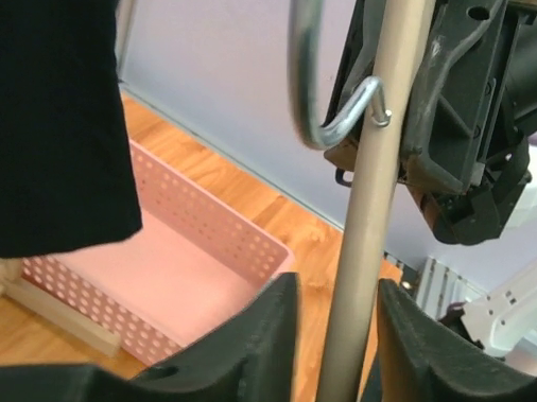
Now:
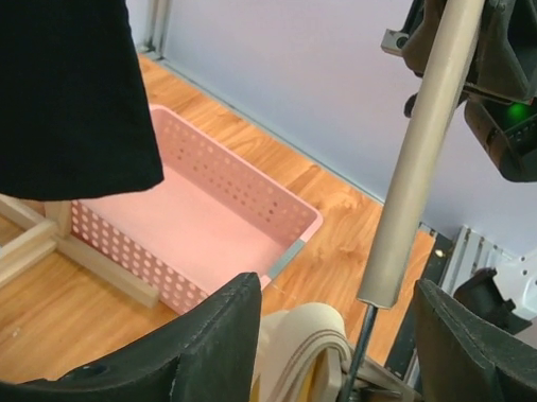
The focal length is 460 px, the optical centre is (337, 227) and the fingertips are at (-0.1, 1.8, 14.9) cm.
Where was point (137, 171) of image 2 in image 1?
[115, 223]
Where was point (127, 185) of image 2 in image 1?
[104, 237]
